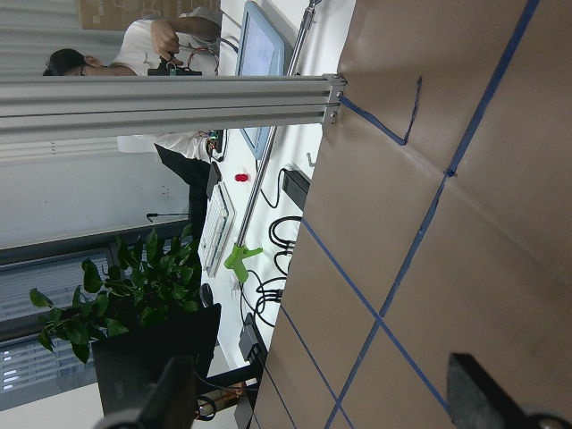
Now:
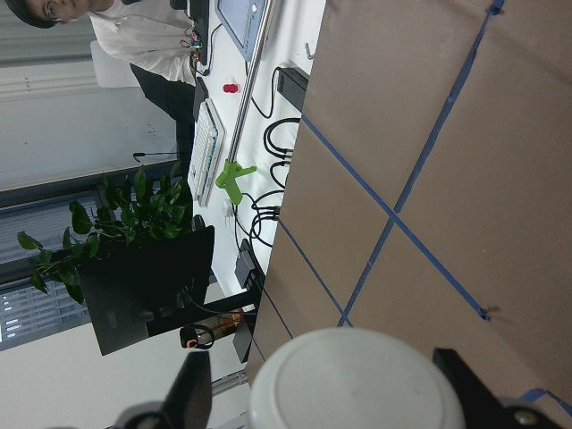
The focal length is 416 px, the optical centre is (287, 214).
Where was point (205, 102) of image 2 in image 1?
[218, 185]
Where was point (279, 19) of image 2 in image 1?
[285, 129]
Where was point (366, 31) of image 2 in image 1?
[355, 165]
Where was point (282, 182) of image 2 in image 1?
[285, 270]
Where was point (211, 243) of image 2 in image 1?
[217, 320]
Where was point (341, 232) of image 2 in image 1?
[335, 326]
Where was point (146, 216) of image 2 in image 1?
[155, 276]
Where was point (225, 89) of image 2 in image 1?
[237, 178]
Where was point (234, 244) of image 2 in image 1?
[239, 316]
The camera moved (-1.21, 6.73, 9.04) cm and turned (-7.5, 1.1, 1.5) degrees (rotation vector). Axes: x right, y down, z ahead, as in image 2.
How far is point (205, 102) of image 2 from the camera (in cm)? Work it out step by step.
In image 1: (218, 185)
Lens distortion: small
Without the rotation = (218, 185) rotated by (7.5, -1.1, -1.5) degrees = (207, 131)
Shift in y = 131 − 102 = 29 px
Pixels from centre = 131 − 214 = -83 px
Depth = (focal length × move down − pixels from centre × move ahead) ÷ shift = (416 × 6.73 − (-83) × 9.04) ÷ 29 = (2799.68 − (-750.32)) ÷ 29 = 3550 ÷ 29 = 122.4 cm
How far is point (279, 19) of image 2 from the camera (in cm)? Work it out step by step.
In image 1: (285, 129)
Lens distortion: small
Without the rotation = (285, 129) rotated by (7.5, -1.1, -1.5) degrees = (274, 71)
Shift in y = 71 − 19 = 52 px
Pixels from centre = 71 − 214 = -143 px
Depth = (focal length × move down − pixels from centre × move ahead) ÷ shift = (416 × 6.73 − (-143) × 9.04) ÷ 52 = (2799.68 − (-1292.72)) ÷ 52 = 4092.4 ÷ 52 = 78.7 cm
